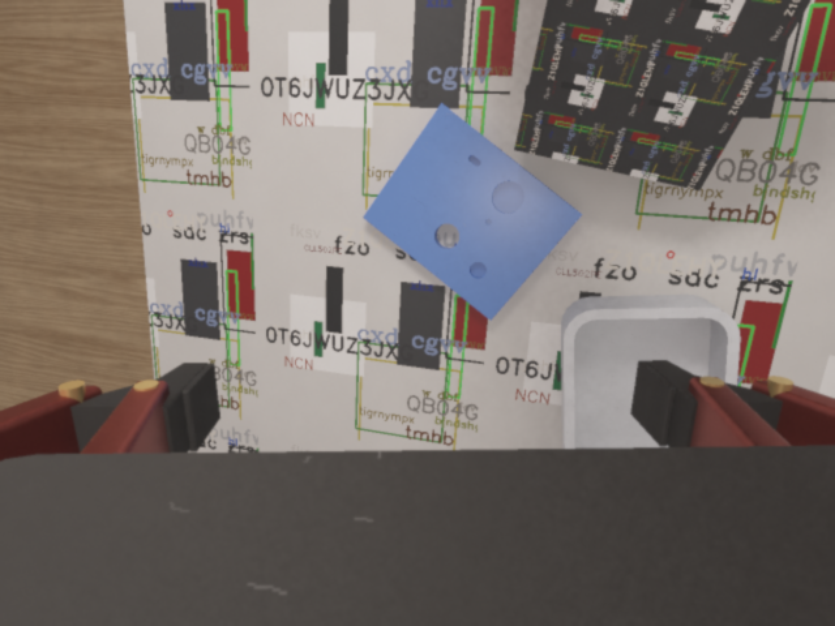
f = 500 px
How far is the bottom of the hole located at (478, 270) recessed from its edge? About 0.6 cm
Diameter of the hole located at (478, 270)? About 1.5 cm
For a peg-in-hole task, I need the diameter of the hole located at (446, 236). About 2.2 cm
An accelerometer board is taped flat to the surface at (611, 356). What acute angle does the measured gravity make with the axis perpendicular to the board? About 0 degrees
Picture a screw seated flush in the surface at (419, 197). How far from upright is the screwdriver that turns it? About 0 degrees
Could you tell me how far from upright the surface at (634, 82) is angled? About 55 degrees
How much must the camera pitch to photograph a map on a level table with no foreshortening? About 19 degrees
